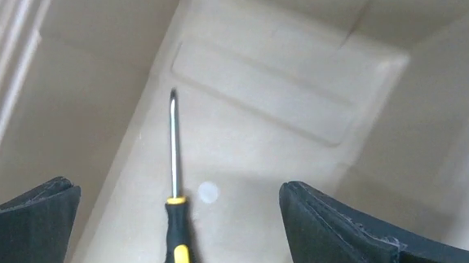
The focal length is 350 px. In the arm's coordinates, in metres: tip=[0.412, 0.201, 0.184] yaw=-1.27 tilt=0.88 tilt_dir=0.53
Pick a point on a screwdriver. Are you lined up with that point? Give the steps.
Screwdriver: pixel (176, 252)
Where the gripper would land if it went straight down: (229, 158)
Error right in the picture ≈ -0.041 m
Error up in the picture ≈ -0.079 m
Picture right, in the arm's axes = (cos(yaw), sin(yaw)) = (cos(-1.27), sin(-1.27)) = (0.296, -0.955)
Picture up, in the arm's axes = (-sin(yaw), cos(yaw)) = (0.955, 0.296)
Move = error right * picture right + error up * picture up = -0.041 * (0.296, -0.955) + (-0.079) * (0.955, 0.296) = (-0.088, 0.016) m
Target = tip + move = (0.412, 0.201) + (-0.088, 0.016) = (0.324, 0.217) m
Length of the move = sqrt((-0.088)^2 + 0.016^2) = 0.089 m
Lined up (within 0.02 m)? 0.089 >= 0.02, so no
